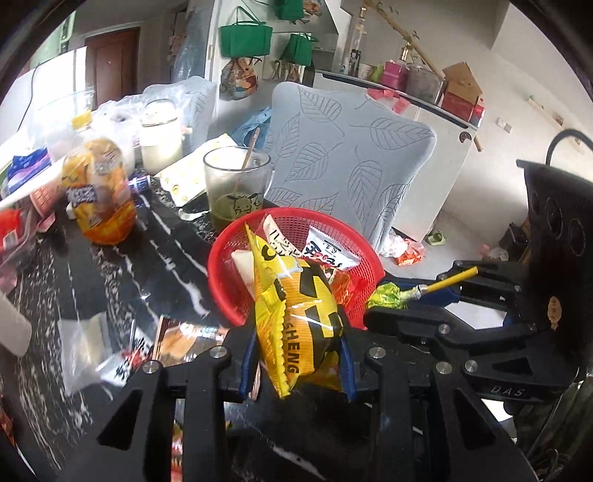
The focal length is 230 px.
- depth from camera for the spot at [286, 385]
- 7.7 centimetres.
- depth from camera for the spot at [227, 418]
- 15.3 centimetres.
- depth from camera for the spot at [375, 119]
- 46.4 centimetres.
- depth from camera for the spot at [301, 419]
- 16.3 centimetres.
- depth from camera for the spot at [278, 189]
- 59.9 centimetres.
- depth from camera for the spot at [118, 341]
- 17.5 centimetres.
